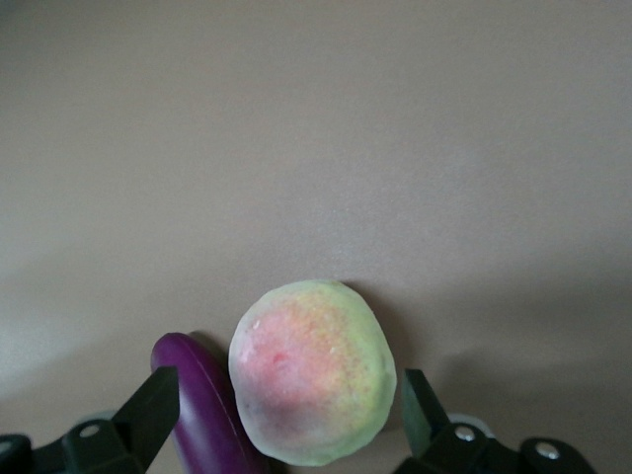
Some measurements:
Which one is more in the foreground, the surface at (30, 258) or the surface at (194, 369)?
The surface at (194, 369) is closer to the camera.
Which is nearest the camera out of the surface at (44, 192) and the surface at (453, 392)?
That would be the surface at (453, 392).
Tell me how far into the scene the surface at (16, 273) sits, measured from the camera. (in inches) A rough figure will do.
That's 12in.
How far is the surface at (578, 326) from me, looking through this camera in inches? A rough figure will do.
That's 7in.
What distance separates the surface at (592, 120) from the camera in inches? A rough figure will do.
It's roughly 7in from the lens.
